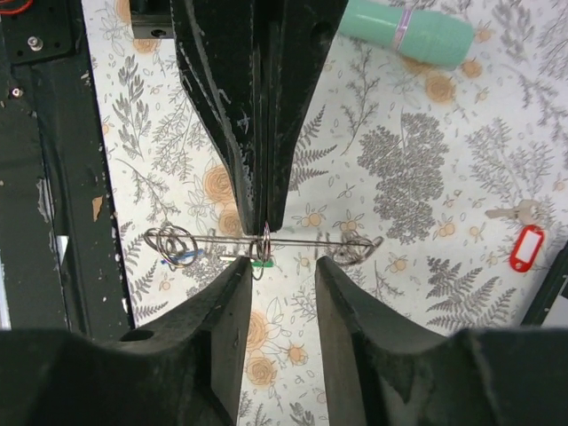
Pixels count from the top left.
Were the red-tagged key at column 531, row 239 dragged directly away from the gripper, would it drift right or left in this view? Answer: right
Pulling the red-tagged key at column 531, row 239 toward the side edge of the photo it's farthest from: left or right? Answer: left
